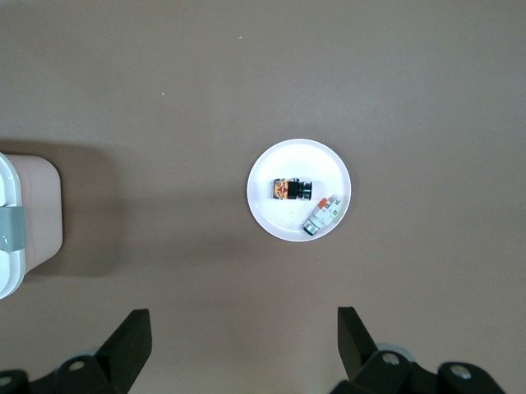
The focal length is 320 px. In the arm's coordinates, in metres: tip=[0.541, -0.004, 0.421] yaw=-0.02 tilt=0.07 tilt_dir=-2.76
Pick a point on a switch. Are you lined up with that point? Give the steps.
Switch: pixel (292, 190)
Spot straight below the gripper: (270, 198)
Offset right in the image ≈ 0.040 m
Offset up in the image ≈ 0.016 m
Image right, in the arm's axes = (cos(yaw), sin(yaw)) = (cos(-0.02), sin(-0.02)) = (1.000, -0.020)
Image up, in the arm's axes = (-sin(yaw), cos(yaw)) = (0.020, 1.000)
Move = offset right × image right + offset up × image up = 0.040 × (1.000, -0.020) + 0.016 × (0.020, 1.000) = (0.040, 0.015) m
Target = tip + move = (0.541, -0.004) + (0.040, 0.015) = (0.581, 0.011) m
Distance to move = √(0.040² + 0.015²) = 0.043 m
Lined up (within 0.02 m)? 0.043 ≥ 0.02, so no
